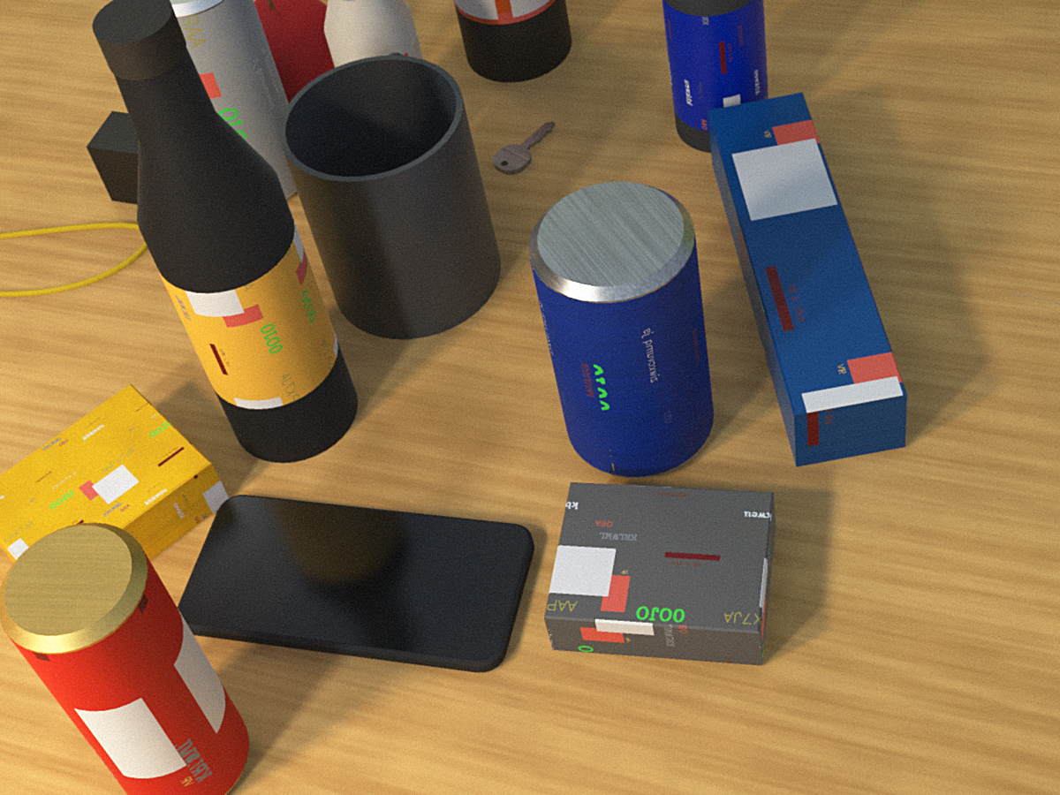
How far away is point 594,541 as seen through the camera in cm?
67.2

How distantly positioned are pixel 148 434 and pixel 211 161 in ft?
0.52

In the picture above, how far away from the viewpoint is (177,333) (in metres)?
0.82

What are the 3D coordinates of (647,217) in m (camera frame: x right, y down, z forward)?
(0.046, -0.071, 0.650)

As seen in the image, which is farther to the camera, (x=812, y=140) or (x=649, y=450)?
(x=812, y=140)

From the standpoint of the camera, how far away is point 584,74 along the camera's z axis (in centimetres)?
90.1

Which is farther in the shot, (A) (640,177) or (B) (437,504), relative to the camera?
(A) (640,177)

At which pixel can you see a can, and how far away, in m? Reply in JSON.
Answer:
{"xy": [123, 662], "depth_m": 0.565}

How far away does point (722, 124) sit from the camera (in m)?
0.80

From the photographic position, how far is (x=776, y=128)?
795 millimetres

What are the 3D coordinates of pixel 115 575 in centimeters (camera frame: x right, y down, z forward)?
(-14.2, 6.1, 56.2)

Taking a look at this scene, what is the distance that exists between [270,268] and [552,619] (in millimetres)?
183

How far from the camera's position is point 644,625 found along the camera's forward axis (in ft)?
2.12

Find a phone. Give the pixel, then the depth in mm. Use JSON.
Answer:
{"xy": [359, 582], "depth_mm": 699}

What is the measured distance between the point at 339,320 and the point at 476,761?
25.5cm

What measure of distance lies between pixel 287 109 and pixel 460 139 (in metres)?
0.08

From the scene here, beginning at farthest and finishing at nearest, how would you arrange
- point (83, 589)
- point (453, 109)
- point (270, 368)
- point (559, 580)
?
point (453, 109) → point (270, 368) → point (559, 580) → point (83, 589)

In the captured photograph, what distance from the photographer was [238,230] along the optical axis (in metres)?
0.65

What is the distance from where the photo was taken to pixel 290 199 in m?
0.87
